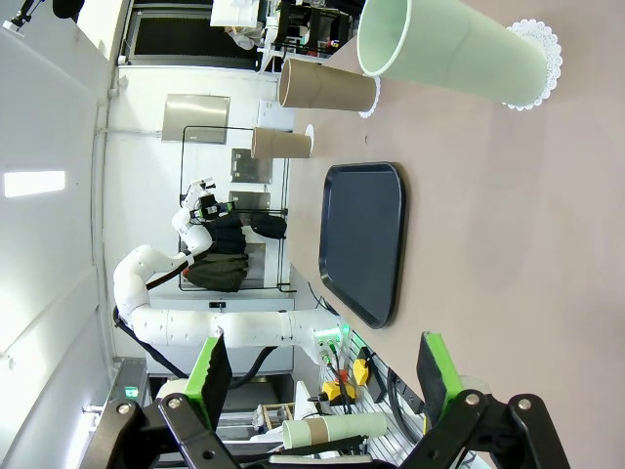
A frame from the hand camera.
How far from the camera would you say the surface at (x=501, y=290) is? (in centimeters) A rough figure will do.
Close to 32 cm.
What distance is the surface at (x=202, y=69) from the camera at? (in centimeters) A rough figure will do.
The surface at (x=202, y=69) sits about 389 cm away.
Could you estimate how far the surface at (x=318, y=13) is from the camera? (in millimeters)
It's about 2546 mm away.
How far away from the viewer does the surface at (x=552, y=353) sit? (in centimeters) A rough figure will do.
25 cm.
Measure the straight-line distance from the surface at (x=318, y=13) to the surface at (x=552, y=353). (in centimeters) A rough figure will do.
I'd say 311 cm.
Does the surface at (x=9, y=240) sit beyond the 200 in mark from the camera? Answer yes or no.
No
